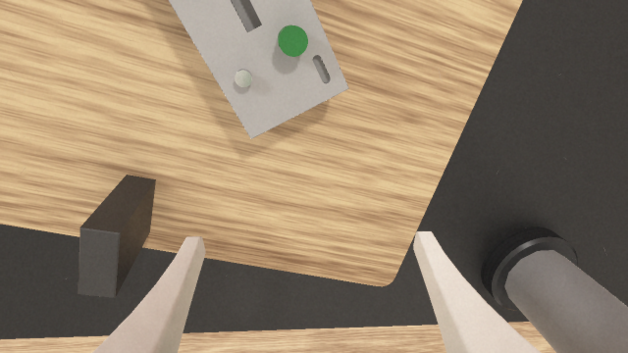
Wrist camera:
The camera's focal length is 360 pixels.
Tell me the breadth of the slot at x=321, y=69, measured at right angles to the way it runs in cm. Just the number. 0.6
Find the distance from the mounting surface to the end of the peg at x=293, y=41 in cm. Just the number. 1.8
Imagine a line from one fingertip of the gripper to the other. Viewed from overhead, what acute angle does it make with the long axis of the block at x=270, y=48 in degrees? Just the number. 65
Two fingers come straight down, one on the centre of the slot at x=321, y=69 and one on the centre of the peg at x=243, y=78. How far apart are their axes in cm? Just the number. 4.8
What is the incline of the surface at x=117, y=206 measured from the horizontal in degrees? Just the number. 90
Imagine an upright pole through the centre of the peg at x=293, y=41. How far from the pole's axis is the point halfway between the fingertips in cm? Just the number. 5.3
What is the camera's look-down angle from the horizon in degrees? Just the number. 66
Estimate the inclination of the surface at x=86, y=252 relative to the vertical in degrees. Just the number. 90
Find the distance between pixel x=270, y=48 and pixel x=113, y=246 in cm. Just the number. 15.1
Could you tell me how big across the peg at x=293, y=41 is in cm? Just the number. 1.6
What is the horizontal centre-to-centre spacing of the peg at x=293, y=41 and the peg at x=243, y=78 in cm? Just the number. 3.6
